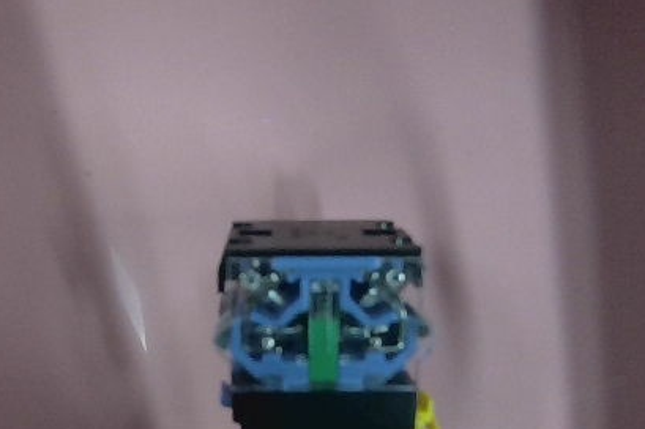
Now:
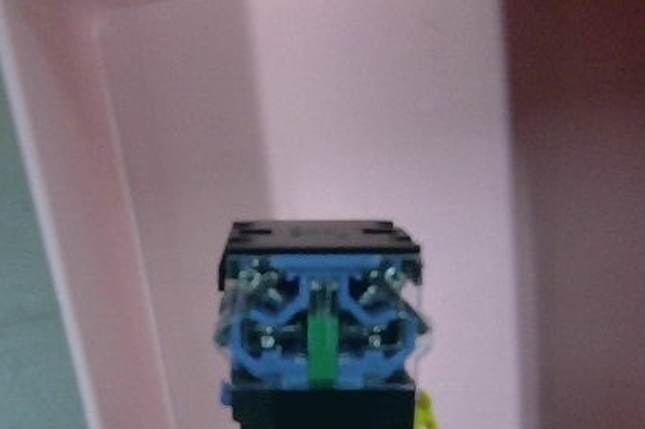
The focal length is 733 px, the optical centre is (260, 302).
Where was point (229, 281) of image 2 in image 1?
moved
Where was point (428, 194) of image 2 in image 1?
[398, 28]
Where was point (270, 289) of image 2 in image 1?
moved
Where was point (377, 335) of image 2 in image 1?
moved
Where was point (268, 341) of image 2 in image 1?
moved
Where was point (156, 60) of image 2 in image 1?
out of view
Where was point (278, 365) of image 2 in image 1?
moved
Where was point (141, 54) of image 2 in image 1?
out of view
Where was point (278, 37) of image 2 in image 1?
out of view
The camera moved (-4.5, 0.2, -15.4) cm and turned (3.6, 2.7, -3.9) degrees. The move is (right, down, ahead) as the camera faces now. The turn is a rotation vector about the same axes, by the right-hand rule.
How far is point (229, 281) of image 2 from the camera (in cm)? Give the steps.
Same point in image 1: it moved, so can't triangulate
Depth ≈ 12.8 cm
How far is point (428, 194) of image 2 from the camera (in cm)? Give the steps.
Same point in image 1: (398, 28)
Lens distortion: small
With the camera's turn undone = (398, 28) rotated by (-3.6, -2.7, 3.9) degrees = (376, 90)
Parallax in y = 90 - 194 = -104 px
Pixels from centre = 90 - 302 = -212 px
Depth = (focal length * move down - pixels from centre * move ahead) / parallax = (733 * 0.2 - (-212) * (-15.4)) / (-104) = (146.6 - 3264.8) / (-104) = -3118.2 / (-104) = 30.0 cm
